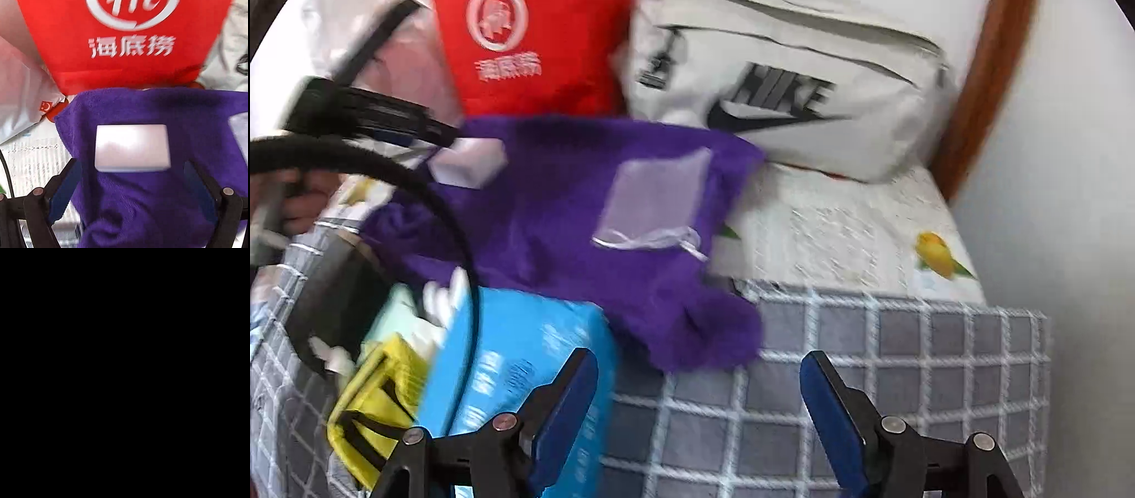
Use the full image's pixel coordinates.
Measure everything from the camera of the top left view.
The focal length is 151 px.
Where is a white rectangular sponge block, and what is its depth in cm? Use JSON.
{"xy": [132, 148], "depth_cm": 15.7}
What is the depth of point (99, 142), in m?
0.159
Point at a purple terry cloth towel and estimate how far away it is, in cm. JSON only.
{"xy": [135, 195], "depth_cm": 16.7}
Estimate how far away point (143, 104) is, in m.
0.200
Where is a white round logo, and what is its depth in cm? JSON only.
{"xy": [126, 16], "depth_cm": 12.0}
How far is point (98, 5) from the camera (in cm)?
10.5
